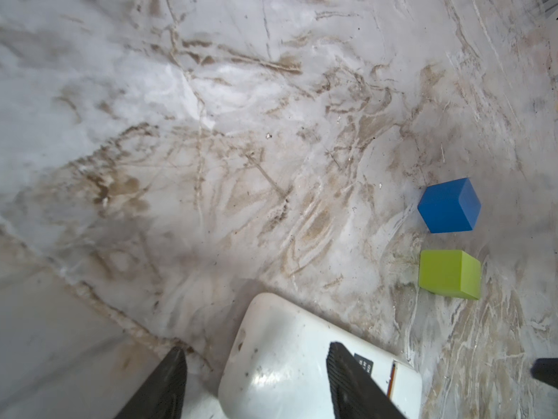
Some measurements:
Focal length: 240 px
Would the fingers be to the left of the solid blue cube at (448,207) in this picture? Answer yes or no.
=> Yes.
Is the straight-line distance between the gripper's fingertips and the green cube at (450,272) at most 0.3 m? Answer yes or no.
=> Yes.
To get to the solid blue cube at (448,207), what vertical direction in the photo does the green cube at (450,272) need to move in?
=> Up.
